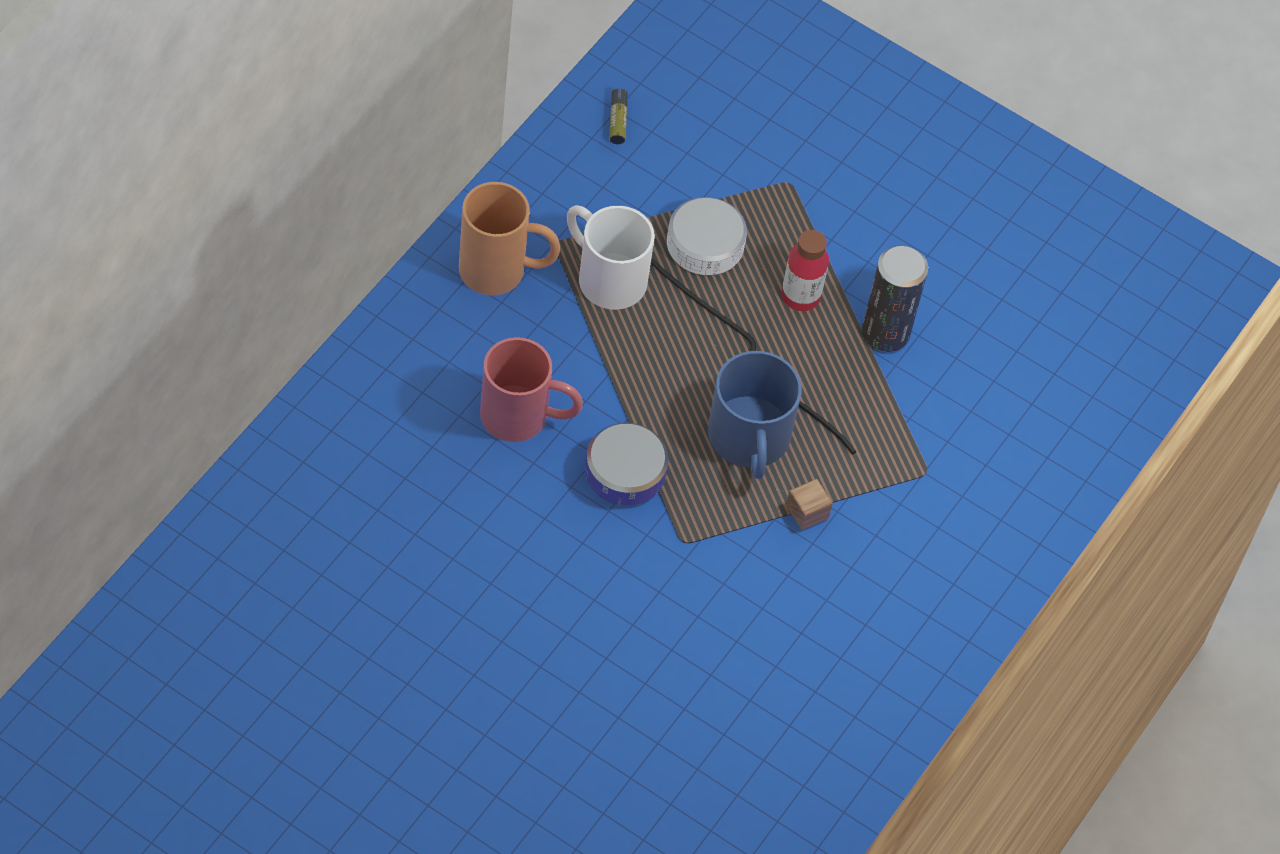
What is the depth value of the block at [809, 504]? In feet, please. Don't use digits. twelve feet
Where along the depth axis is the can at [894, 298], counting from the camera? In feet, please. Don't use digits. twelve feet
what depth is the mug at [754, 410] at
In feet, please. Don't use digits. twelve feet
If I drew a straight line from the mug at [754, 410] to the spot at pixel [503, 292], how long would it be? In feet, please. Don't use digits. one foot
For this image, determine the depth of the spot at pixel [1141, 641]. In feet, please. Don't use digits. twelve feet
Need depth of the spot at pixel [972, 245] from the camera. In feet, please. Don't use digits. twelve feet
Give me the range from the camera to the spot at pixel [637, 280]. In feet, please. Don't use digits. twelve feet
